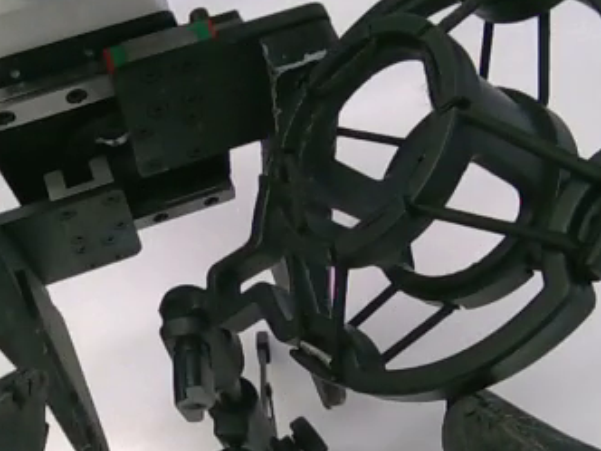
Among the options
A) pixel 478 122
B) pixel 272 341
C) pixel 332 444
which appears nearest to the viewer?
pixel 478 122

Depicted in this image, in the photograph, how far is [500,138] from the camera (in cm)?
13.9

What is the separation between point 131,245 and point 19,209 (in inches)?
1.70

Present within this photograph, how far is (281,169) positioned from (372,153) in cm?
31.7

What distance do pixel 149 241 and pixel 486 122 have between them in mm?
380

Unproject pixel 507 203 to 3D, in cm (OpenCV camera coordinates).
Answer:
(13.5, -1.3, 47.8)

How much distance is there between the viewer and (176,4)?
631 mm

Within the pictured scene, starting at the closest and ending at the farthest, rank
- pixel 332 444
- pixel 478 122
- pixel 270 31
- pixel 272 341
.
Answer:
pixel 478 122, pixel 270 31, pixel 332 444, pixel 272 341

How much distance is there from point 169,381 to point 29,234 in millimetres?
224

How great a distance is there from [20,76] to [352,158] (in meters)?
0.35

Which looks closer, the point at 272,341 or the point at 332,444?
the point at 332,444

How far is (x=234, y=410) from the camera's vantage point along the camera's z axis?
0.26 metres

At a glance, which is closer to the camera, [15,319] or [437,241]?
[15,319]

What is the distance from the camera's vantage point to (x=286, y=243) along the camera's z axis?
0.21 metres

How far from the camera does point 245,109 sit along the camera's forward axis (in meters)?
0.21

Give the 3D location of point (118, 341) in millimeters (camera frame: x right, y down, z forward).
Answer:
(-118, 75, 447)

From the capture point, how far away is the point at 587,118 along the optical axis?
513 millimetres

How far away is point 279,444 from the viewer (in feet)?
1.04

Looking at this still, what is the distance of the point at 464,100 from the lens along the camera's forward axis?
0.454 feet

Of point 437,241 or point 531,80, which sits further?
point 531,80

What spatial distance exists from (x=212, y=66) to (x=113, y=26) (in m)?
0.03

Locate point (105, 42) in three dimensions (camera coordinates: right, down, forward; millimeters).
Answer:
(-50, -46, 184)

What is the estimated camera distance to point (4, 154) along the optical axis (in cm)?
20.9
